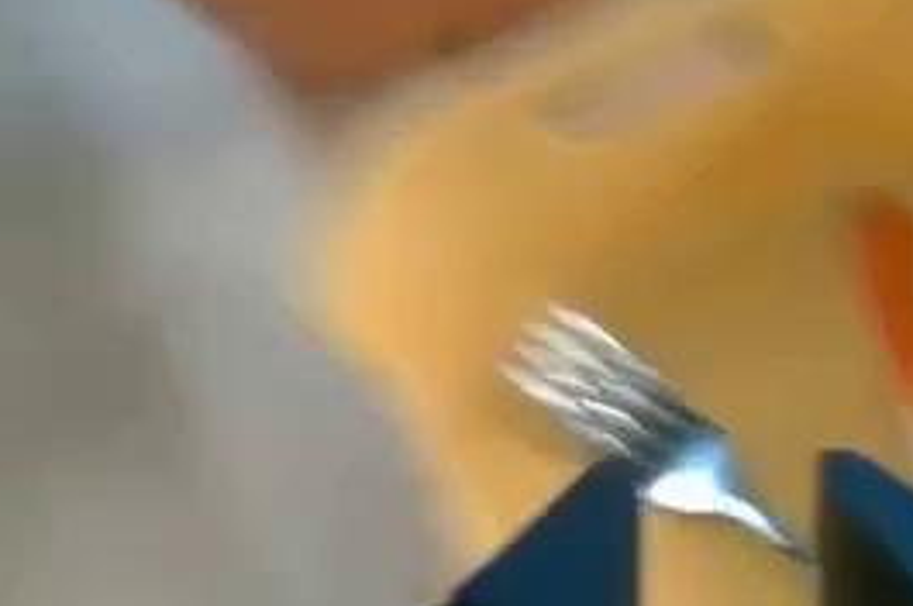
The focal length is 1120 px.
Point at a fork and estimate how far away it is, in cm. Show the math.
Position in the image: (614, 408)
Endpoints: (525, 331), (801, 560)
Apparent span = sqrt((801 - 525)^2 + (560 - 331)^2) = 359 px
Actual span ≈ 7.6 cm
Distance = focal length * actual span / apparent span = 1120 * 7.6 / 359 = 23.7 cm
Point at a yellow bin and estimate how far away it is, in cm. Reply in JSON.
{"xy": [897, 53], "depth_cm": 20.6}
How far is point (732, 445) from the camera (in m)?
0.244
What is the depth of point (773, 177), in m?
0.237
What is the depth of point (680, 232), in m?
0.244
